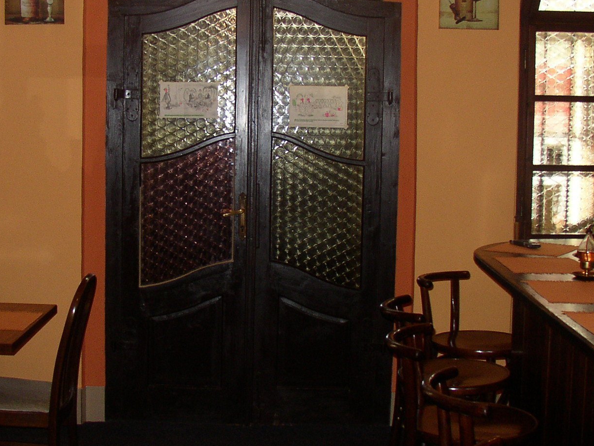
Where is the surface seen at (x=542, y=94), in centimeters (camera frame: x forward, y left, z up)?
(469, -144, 76)

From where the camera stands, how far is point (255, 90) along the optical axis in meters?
4.13

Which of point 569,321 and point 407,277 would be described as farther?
point 407,277

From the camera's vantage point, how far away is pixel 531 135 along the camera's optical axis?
468 centimetres

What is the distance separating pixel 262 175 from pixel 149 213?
25.3 inches

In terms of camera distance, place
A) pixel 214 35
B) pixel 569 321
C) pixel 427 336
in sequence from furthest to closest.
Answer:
pixel 214 35 > pixel 427 336 > pixel 569 321

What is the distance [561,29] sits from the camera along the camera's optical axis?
464 centimetres

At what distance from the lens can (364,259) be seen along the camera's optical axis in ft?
14.0

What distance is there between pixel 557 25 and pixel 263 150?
1.92m

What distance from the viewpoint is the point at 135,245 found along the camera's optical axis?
4.19 m

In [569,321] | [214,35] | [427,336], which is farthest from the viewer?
[214,35]

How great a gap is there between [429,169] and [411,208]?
0.75ft

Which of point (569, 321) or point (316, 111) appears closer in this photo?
point (569, 321)

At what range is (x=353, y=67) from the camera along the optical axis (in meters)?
4.18

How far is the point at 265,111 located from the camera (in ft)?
13.6

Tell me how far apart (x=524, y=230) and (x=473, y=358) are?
1.56 m

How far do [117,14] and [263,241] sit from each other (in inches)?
56.1

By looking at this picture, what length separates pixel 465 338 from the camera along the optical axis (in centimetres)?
356

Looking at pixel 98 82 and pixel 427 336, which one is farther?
pixel 98 82

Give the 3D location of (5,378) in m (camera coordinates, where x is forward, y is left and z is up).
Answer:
(3.48, 1.31, -0.69)

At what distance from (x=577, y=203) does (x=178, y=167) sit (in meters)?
2.38

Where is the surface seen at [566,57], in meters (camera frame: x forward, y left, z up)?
(4.68, -1.58, 0.98)

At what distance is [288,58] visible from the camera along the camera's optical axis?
414 cm
